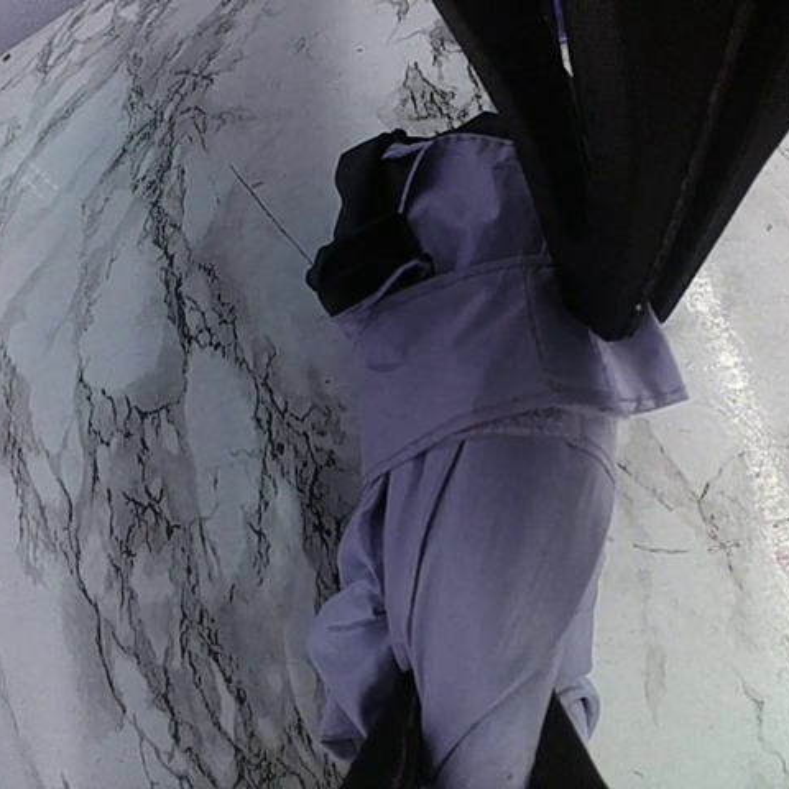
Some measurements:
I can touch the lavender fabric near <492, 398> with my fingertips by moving 0 cm right, 5 cm up and 2 cm forward.
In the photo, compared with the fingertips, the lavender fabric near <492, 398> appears higher.
